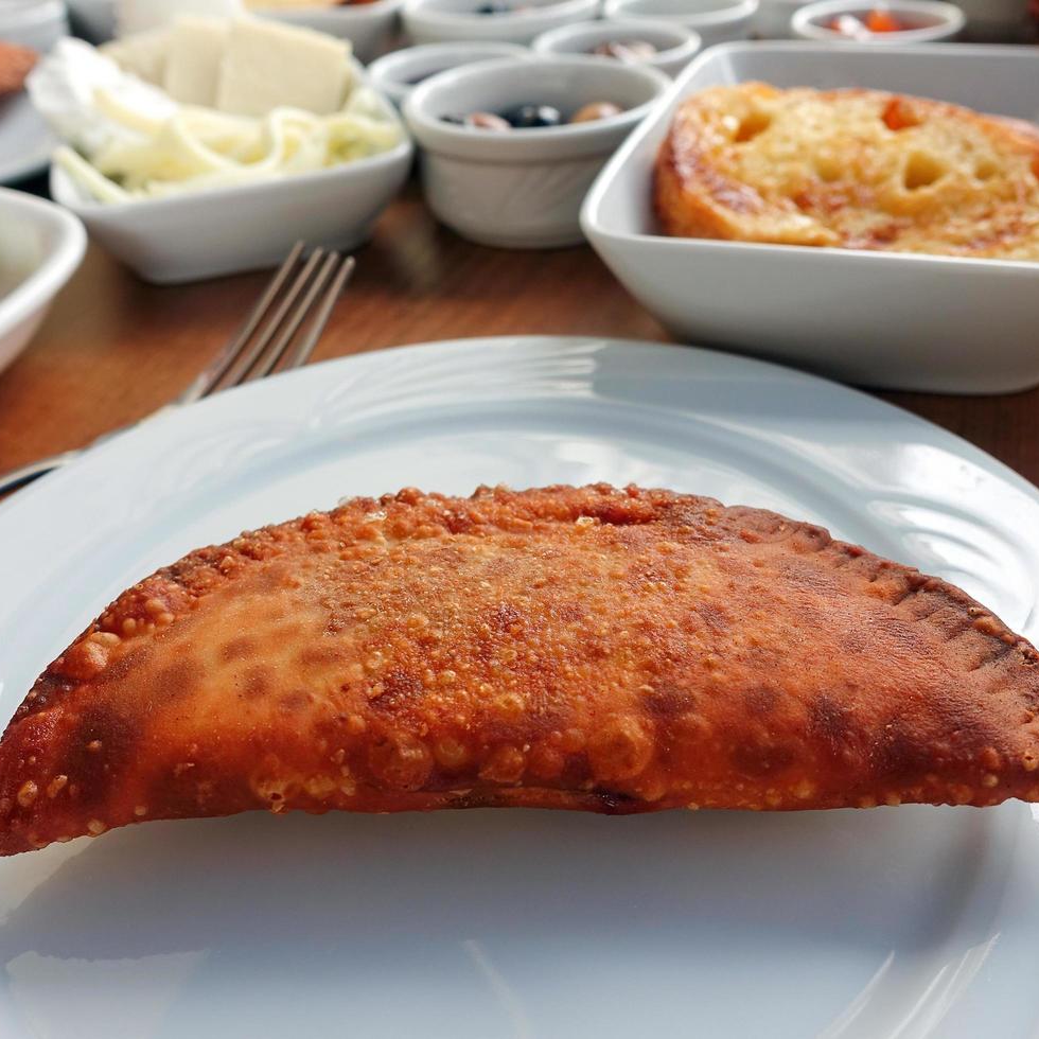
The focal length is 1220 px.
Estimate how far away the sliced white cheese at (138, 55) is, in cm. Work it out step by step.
Edges: (100, 50), (168, 50)
Physical size: about 3.0 cm
Size in the image = 168 - 100 = 68 px
Distance from the camera = focal length * physical size / size in the image = 1220 * 3.0 / 68 = 53.8 cm
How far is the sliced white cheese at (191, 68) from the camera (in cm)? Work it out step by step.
Edges: (195, 19), (195, 105)
Physical size: about 3.8 cm
Size in the image = 105 - 19 = 86 px
Distance from the camera = focal length * physical size / size in the image = 1220 * 3.8 / 86 = 53.9 cm
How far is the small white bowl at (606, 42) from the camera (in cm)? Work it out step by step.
Edges: (545, 32), (693, 59)
Physical size: about 6.7 cm
Size in the image = sqrt((693 - 545)^2 + (59 - 32)^2) = 150 px
Distance from the camera = focal length * physical size / size in the image = 1220 * 6.7 / 150 = 54.5 cm
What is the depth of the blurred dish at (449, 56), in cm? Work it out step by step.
Edges: (391, 102), (523, 46)
Physical size: about 6.3 cm
Size in the image = sqrt((523 - 391)^2 + (102 - 46)^2) = 143 px
Distance from the camera = focal length * physical size / size in the image = 1220 * 6.3 / 143 = 53.7 cm
